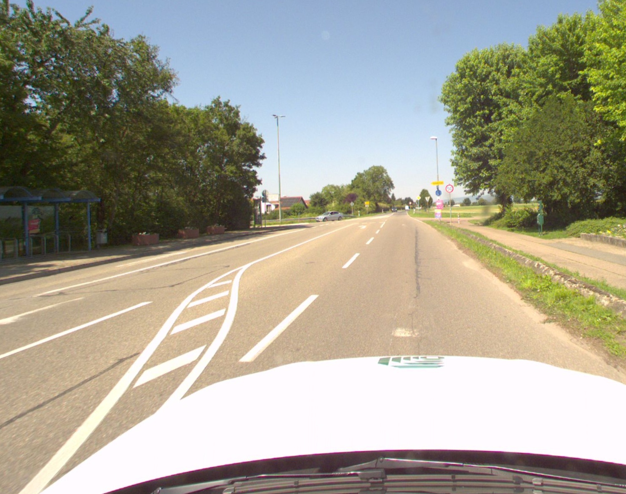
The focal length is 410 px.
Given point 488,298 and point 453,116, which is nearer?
point 488,298

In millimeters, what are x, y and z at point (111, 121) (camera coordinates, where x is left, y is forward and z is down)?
(8482, 19868, -5539)

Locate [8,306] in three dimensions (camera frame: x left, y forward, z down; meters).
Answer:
(5.60, 9.54, 1.02)

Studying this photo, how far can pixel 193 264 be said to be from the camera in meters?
13.8

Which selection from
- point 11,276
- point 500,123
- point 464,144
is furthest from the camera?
point 464,144

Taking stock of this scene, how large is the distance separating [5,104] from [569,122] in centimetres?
2504

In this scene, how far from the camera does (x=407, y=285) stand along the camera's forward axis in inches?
298

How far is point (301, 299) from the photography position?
6.95m

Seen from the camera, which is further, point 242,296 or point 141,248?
point 141,248

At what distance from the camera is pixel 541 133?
719 inches

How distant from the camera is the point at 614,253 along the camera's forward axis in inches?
421

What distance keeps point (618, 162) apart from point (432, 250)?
1287 centimetres

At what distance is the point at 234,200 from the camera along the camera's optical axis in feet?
124

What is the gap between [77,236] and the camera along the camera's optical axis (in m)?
24.5

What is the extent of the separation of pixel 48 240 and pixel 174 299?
58.4 feet

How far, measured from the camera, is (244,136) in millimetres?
34064

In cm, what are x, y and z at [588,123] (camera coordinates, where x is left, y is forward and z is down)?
(-1429, 1823, -627)

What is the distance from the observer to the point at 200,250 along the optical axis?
19.3 meters

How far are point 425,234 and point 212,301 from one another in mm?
14122

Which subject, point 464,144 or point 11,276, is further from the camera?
point 464,144

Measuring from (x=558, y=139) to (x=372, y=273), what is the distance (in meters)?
15.0

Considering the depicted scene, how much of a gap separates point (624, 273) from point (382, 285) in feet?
17.4

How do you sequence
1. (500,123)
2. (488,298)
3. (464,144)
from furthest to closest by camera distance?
1. (464,144)
2. (500,123)
3. (488,298)
